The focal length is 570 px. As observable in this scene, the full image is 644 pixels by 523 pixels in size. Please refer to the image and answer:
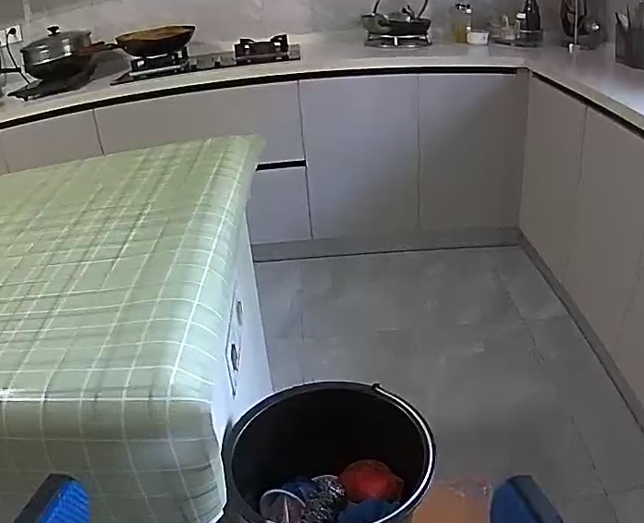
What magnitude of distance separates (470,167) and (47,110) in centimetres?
162.8

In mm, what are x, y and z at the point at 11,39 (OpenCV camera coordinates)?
(-1431, -1096, 2254)

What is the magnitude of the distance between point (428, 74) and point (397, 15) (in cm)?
38.7

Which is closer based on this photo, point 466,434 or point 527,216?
point 466,434

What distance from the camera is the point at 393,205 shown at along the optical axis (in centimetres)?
220.8

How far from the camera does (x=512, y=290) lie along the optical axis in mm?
2011

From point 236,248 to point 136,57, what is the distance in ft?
6.452

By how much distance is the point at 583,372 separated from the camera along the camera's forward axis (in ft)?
5.237

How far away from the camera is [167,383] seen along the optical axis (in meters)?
0.415

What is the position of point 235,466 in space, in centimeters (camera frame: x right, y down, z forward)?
(-9.5, 22.5, 59.4)

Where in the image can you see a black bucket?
[333,504]

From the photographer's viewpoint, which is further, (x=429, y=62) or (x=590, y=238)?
(x=429, y=62)

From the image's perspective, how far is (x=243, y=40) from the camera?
219.5cm

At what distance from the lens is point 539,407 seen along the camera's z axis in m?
1.491

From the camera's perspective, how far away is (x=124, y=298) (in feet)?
1.716

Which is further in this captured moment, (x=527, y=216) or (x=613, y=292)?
(x=527, y=216)

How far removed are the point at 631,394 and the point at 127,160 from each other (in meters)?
1.407

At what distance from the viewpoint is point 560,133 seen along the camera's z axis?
1754 millimetres
